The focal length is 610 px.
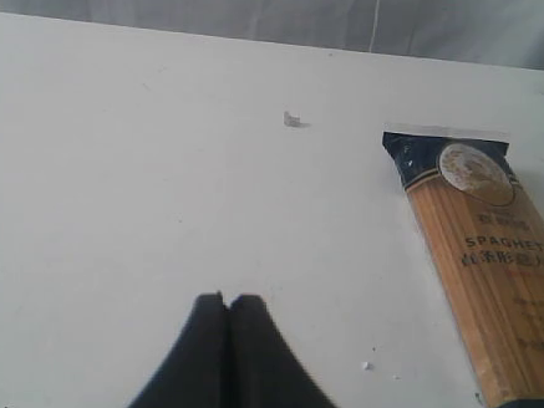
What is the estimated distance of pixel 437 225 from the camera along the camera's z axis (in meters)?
0.415

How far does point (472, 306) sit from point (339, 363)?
82 mm

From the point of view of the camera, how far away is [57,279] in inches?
14.26

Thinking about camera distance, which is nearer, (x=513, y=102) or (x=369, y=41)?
(x=513, y=102)

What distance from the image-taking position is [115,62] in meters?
0.632

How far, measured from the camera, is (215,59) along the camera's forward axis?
2.187ft

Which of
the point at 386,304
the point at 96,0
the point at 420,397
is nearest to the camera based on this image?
the point at 420,397

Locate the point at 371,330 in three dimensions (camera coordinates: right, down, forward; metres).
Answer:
(0.056, 0.072, 0.361)

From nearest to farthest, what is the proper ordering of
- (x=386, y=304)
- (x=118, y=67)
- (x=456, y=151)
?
(x=386, y=304)
(x=456, y=151)
(x=118, y=67)

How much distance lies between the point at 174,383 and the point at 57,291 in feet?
0.963

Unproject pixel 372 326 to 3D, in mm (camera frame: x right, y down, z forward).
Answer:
(57, 70, 364)

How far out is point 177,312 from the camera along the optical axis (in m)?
0.352

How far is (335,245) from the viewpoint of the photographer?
42.0 cm

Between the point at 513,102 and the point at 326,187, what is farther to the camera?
the point at 513,102

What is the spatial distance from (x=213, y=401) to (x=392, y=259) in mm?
346

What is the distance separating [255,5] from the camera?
81.9cm

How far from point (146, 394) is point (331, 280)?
315 millimetres

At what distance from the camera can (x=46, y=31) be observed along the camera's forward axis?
2.253 ft

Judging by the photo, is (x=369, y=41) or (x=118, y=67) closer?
(x=118, y=67)

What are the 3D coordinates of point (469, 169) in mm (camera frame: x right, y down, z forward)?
(139, -25, 450)

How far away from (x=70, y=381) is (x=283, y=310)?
0.411 ft

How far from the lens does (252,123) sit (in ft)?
1.804

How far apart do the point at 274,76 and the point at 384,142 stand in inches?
7.23
